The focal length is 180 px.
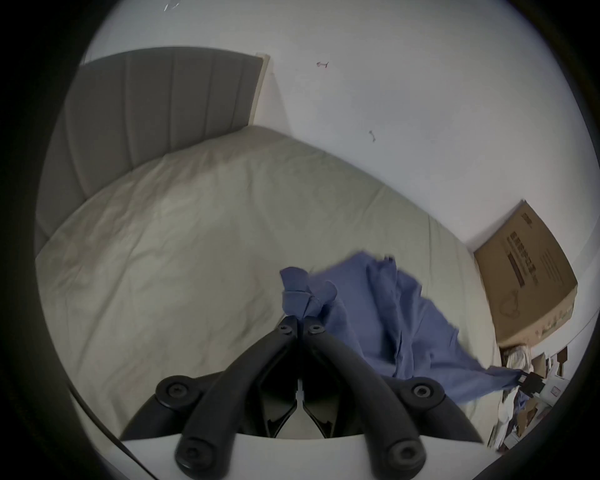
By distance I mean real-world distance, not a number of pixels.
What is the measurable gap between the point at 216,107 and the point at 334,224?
0.61m

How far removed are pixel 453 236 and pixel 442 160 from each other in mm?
404

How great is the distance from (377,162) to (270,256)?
2.296 ft

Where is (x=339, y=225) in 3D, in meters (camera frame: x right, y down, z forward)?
(0.093, -0.037, 0.414)

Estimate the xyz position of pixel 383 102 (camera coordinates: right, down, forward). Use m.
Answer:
(0.344, -0.573, 0.532)

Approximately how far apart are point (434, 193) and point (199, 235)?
94.6cm

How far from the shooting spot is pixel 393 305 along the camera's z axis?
0.829 ft

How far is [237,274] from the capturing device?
0.842 feet

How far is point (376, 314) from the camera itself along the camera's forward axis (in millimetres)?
252

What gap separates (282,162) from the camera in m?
0.54

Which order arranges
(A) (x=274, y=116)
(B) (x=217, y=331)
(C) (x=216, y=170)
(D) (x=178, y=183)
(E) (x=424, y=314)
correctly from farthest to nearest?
(A) (x=274, y=116) > (C) (x=216, y=170) > (D) (x=178, y=183) > (E) (x=424, y=314) > (B) (x=217, y=331)

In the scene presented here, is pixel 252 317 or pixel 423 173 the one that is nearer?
pixel 252 317

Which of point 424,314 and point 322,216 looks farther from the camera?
point 322,216

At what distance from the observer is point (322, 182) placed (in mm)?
530

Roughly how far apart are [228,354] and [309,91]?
0.93m

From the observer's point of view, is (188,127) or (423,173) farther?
(423,173)

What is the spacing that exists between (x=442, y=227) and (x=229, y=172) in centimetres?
96.5

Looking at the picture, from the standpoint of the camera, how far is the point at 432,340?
243 mm

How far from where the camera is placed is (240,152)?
0.51 meters

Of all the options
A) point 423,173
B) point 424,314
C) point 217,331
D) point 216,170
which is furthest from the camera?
point 423,173

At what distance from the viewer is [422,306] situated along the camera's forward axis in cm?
28.4

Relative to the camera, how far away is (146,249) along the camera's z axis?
221 millimetres

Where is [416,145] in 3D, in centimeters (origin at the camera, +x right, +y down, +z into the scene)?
(50.4, -41.2, 59.1)
